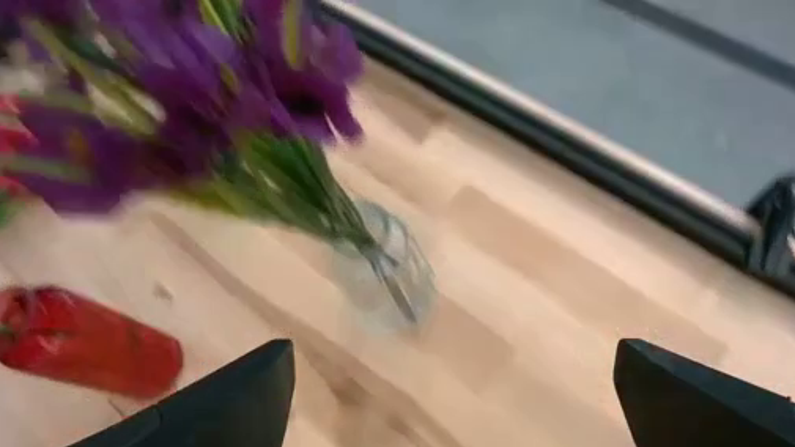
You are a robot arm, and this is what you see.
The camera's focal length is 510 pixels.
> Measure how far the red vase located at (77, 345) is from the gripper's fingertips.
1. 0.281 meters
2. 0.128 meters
1. 0.281 meters
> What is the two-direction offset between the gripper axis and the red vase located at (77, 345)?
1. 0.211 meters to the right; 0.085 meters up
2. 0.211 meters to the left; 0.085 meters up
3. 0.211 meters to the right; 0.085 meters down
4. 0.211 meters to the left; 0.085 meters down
4. 0.211 meters to the left; 0.085 meters down
